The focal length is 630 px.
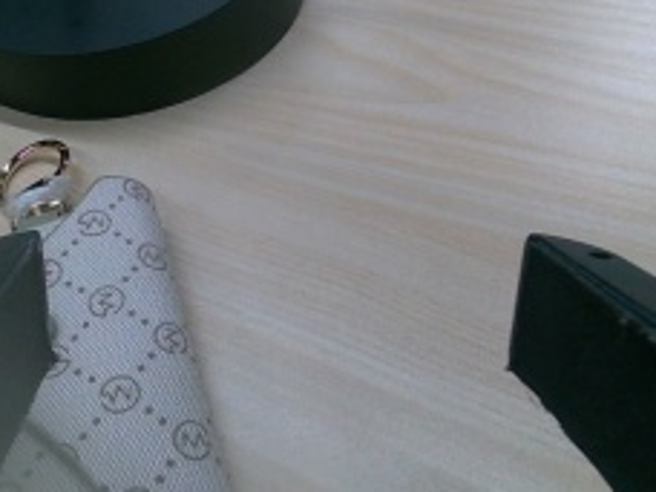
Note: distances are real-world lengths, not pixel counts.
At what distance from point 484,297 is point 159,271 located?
85 mm

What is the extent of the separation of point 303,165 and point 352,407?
0.079 meters

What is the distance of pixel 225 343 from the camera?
0.164 m

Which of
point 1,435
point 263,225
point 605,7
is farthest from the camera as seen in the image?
point 605,7

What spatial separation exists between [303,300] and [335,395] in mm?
28

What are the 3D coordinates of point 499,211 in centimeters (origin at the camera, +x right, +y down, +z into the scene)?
(4.8, -1.0, 18.9)

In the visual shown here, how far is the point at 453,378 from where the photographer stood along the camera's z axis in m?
0.160

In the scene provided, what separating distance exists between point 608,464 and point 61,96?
189 mm

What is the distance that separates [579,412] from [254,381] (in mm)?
87

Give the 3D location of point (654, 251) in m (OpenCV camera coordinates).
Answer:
(0.085, 0.001, 0.182)

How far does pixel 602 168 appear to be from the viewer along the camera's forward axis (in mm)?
198

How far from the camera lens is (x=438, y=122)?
20.9 cm

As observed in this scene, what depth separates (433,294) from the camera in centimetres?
17.3

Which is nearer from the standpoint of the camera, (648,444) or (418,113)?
(648,444)

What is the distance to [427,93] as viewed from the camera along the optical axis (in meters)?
0.217

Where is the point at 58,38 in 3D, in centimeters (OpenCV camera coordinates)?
(-10.8, -8.4, 23.5)

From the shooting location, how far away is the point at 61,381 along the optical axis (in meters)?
0.129

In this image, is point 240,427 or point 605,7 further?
point 605,7

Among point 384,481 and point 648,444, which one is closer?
point 648,444

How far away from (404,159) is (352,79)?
41mm

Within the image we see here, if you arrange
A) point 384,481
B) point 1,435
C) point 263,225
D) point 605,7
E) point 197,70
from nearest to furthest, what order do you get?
point 1,435, point 384,481, point 263,225, point 197,70, point 605,7

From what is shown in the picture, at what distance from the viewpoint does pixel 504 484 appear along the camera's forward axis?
14.7cm

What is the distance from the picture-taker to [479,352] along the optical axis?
0.539ft
